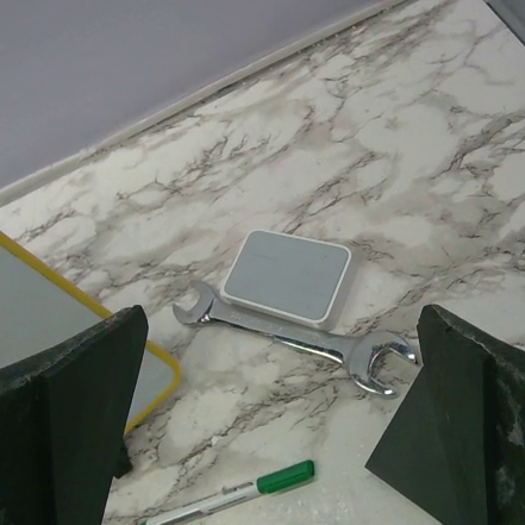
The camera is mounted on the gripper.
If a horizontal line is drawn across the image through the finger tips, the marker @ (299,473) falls below it.
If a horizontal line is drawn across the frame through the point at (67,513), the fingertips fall above it.
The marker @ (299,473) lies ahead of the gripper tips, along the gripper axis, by 1.1 centimeters.
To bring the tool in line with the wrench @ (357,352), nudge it right.
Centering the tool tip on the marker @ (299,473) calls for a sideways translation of 0.6 centimeters to the right.
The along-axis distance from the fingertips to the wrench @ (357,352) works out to 8.9 centimeters.
